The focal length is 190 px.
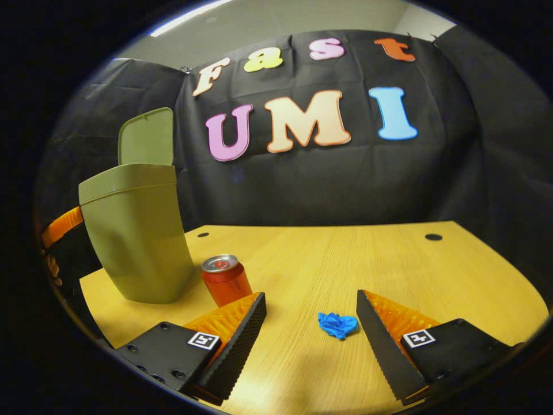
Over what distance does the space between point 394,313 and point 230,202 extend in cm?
92.8

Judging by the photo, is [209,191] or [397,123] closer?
[397,123]

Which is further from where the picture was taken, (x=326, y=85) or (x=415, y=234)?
(x=326, y=85)

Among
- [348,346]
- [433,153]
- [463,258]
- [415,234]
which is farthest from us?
[433,153]

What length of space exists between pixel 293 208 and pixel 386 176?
421 mm

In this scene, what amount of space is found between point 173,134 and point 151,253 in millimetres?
1128

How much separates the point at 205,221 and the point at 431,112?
1315 mm

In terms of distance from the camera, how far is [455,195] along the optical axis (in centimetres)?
53.2

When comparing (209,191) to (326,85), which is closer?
(326,85)

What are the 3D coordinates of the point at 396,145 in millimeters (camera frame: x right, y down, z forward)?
(459, -300, 611)

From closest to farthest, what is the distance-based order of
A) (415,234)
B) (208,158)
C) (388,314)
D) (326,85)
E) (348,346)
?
(388,314) < (348,346) < (415,234) < (326,85) < (208,158)

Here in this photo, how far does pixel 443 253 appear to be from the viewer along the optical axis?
294mm

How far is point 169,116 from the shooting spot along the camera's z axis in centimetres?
36.5

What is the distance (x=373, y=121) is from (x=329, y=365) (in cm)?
85.5

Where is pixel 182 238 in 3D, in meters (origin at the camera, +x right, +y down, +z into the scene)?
(-0.211, 0.069, 0.376)

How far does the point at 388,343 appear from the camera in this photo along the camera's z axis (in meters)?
0.058

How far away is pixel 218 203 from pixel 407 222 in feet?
3.011

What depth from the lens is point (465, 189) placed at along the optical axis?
506 millimetres

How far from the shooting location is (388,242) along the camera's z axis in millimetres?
426

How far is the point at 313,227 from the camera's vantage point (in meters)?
0.667

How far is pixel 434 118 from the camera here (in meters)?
0.515

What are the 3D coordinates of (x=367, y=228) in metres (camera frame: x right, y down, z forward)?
(0.298, 0.074, 0.570)

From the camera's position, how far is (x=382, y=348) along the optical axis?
2.50 inches
